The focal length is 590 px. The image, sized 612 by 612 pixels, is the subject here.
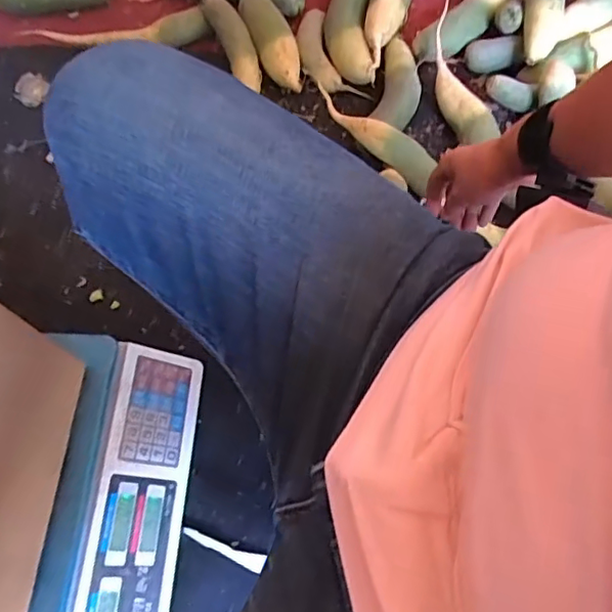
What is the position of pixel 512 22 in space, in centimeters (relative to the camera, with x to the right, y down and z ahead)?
(30.8, -42.5, 83.5)

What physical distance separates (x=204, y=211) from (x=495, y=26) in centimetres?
70.4

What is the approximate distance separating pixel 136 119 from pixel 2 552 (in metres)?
0.39

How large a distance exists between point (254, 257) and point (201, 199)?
49 mm

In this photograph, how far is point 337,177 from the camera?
0.38m

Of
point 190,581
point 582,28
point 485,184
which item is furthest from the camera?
point 582,28

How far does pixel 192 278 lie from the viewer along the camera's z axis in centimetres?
38.5

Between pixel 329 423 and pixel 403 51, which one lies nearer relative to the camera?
pixel 329 423

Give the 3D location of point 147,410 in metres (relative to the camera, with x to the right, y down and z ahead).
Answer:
(-0.170, 0.113, 0.668)

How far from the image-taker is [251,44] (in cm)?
88.4

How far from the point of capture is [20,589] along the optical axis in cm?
53.8

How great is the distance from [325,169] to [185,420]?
16.15 inches

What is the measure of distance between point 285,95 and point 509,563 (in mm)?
821

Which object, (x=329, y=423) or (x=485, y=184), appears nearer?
(x=329, y=423)

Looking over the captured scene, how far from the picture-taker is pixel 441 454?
25.6cm

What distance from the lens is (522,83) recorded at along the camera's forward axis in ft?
2.61

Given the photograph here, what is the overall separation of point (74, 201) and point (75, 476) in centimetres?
31.4

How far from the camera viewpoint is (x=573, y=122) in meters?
0.40

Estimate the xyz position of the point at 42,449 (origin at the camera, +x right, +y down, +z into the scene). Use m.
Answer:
(-0.241, 0.131, 0.577)

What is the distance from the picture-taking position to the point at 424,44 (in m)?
0.85

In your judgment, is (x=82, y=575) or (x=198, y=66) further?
(x=82, y=575)

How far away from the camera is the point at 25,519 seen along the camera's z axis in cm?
55.4

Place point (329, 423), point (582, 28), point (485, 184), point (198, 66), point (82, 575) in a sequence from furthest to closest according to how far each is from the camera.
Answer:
point (582, 28)
point (82, 575)
point (485, 184)
point (198, 66)
point (329, 423)
